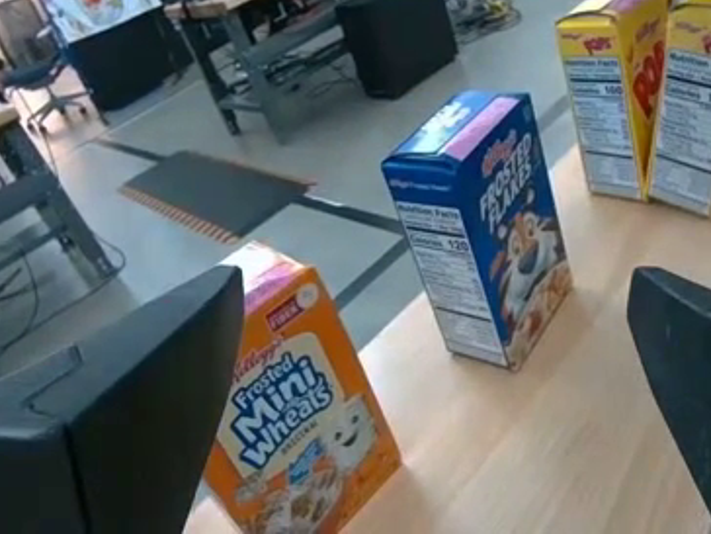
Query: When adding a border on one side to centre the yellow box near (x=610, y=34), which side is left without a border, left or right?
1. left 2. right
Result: 1
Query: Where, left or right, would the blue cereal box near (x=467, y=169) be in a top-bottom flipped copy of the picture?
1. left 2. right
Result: 2
